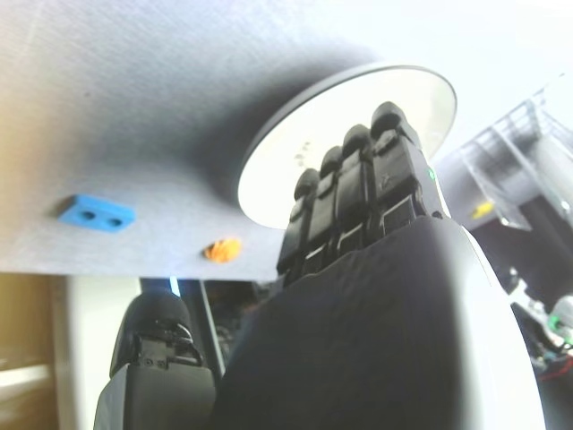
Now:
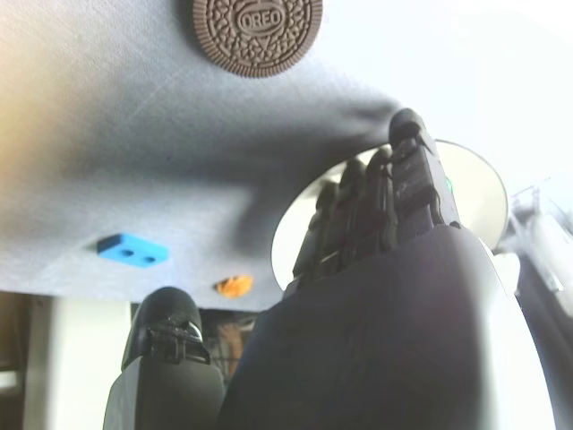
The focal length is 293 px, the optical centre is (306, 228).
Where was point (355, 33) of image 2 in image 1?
out of view
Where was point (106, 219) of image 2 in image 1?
[52, 178]
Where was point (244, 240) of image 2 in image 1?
[213, 194]
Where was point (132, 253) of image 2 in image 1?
[94, 215]
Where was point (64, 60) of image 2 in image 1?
out of view
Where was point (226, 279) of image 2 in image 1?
[212, 244]
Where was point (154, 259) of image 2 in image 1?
[121, 221]
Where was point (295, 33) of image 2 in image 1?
out of view
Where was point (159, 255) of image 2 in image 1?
[126, 217]
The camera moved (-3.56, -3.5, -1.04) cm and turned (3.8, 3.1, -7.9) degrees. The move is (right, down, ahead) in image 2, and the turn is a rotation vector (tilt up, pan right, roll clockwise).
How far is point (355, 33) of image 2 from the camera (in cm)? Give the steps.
Match in image 1: out of view, so can't triangulate
Depth ≈ 12.2 cm
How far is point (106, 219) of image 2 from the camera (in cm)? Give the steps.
Match in image 1: (52, 178)
Lens distortion: small
Without the rotation = (52, 178) rotated by (-3.8, -3.1, 7.9) degrees = (35, 159)
Shift in x = 35 - 106 = -71 px
Pixels from centre = 35 - 306 = -271 px
Depth = (focal length × move right - pixels from centre × move ahead) / shift = (293 × (-3.56) - (-271) × (-1.04)) / (-71) = (-1043.08 - 281.84) / (-71) = -1324.92 / (-71) = 18.7 cm
